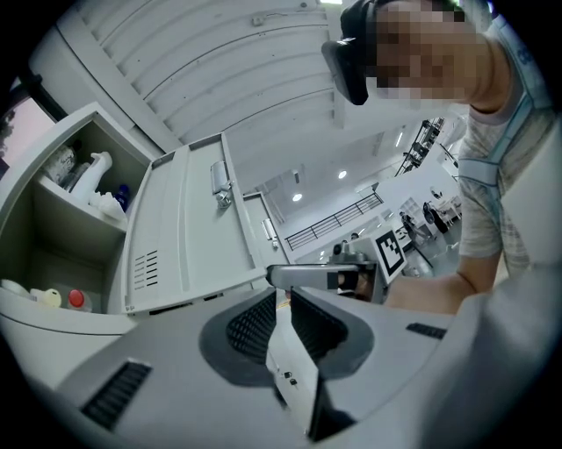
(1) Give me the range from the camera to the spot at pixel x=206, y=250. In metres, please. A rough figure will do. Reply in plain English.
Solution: 0.2 m, roughly.
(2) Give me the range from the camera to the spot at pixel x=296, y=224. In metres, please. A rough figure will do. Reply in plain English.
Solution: 6.9 m, roughly.
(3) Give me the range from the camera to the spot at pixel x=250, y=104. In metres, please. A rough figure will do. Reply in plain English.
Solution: 1.0 m, roughly.
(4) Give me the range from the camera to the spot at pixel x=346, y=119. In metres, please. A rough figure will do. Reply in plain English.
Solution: 1.3 m, roughly.
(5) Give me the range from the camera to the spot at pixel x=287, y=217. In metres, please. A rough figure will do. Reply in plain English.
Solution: 7.2 m, roughly.
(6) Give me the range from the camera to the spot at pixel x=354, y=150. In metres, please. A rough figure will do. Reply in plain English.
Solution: 4.6 m, roughly.
